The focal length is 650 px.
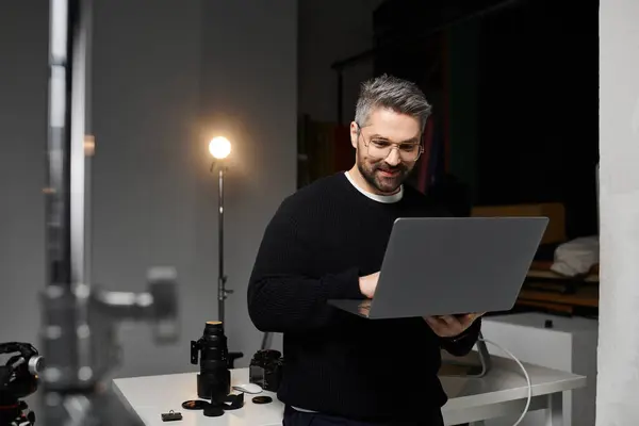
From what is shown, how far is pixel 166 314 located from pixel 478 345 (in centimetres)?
213

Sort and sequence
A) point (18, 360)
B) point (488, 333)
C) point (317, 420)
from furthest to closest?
point (488, 333) → point (18, 360) → point (317, 420)

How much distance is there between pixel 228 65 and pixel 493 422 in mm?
2426

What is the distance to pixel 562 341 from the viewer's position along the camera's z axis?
8.86 ft

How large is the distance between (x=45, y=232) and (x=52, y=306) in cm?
38

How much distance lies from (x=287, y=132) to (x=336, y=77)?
0.70 m

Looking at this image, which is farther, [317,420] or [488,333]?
[488,333]

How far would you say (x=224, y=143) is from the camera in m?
3.53

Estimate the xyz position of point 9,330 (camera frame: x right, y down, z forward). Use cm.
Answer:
(-152, 57, 317)

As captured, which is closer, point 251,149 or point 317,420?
point 317,420

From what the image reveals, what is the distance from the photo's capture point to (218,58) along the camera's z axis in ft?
12.3

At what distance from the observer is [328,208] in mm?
1365

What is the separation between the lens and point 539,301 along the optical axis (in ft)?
11.0

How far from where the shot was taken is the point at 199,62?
145 inches

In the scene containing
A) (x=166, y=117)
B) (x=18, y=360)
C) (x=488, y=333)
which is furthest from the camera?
(x=166, y=117)

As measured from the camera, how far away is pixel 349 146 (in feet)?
14.4

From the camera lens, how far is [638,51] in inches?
52.0

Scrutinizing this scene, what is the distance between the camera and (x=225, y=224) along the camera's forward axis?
3.78 meters

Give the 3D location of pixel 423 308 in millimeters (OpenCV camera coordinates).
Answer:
(181, 166, 1130)

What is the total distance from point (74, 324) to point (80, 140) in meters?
0.96

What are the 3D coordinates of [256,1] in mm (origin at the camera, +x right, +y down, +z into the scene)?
(-379, -1266, 3881)

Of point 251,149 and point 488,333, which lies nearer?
point 488,333

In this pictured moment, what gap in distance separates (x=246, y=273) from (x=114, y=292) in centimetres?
77
